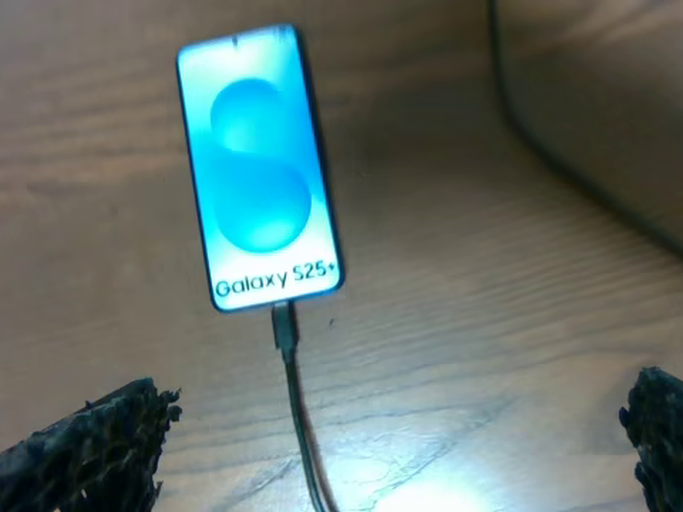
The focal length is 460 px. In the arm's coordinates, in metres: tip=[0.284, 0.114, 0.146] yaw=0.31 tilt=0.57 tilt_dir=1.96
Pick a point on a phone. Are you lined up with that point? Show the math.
Phone: at (269, 241)
Where the gripper would land: (403, 358)
Gap right in the picture ≈ -0.072 m
Gap up in the picture ≈ 0.063 m
Picture right, in the arm's axes = (cos(yaw), sin(yaw)) = (cos(0.31), sin(0.31)) = (0.952, 0.305)
Picture up, in the arm's axes = (-sin(yaw), cos(yaw)) = (-0.305, 0.952)
Move = gap right × picture right + gap up × picture up = -0.072 × (0.952, 0.305) + 0.063 × (-0.305, 0.952) = (-0.088, 0.038) m
Target = tip + move = (0.284, 0.114) + (-0.088, 0.038) = (0.196, 0.152) m
Length of the move = √((-0.088)² + 0.038²) = 0.096 m
Lined up (within 0.02 m)? 0.096 ≥ 0.02, so no
